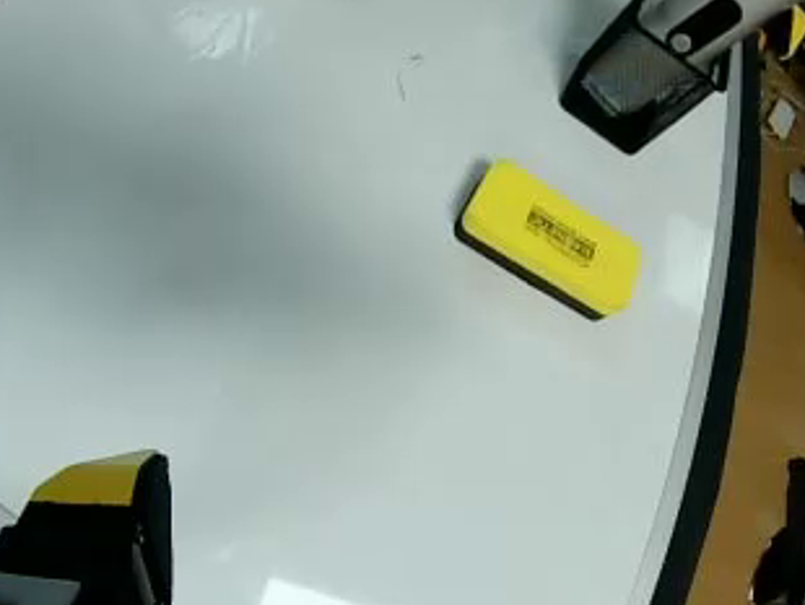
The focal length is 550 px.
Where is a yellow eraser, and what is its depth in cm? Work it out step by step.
Location: (520, 222)
Edge pixels: (473, 192), (633, 294)
Size in pixels = sqrt((633 - 473)^2 + (294 - 192)^2) = 190 px
Physical size ≈ 11.3 cm
Distance from the camera = focal length * physical size / size in pixels = 550 * 11.3 / 190 = 32.7 cm
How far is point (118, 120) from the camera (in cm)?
26.2
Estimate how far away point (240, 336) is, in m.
0.25
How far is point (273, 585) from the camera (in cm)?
20.7
